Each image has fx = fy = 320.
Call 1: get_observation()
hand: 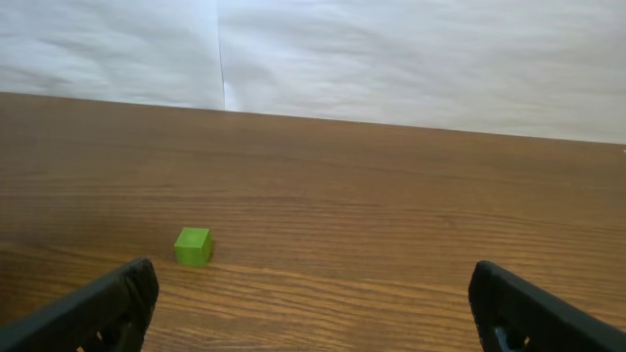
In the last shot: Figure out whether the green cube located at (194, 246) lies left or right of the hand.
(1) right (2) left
2
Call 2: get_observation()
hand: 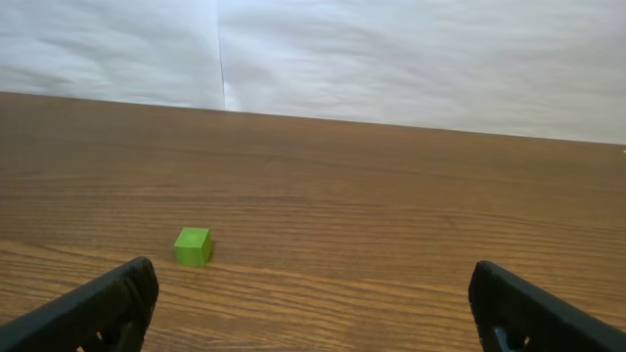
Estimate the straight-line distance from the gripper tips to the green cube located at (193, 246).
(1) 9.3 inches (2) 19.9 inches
1
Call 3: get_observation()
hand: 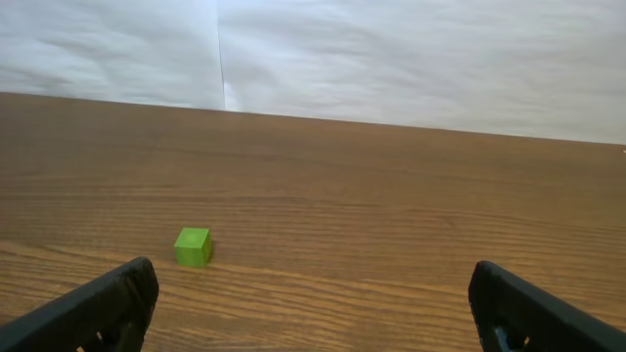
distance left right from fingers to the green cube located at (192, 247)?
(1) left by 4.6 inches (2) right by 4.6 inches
1
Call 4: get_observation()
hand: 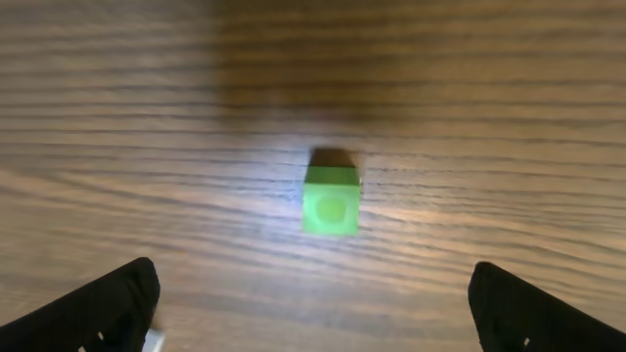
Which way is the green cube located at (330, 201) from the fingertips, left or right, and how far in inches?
right by 0.3 inches
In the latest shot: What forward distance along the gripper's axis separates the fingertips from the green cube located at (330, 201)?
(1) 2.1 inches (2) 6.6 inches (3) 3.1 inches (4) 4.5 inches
1
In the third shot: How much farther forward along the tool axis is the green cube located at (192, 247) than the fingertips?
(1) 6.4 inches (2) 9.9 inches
1
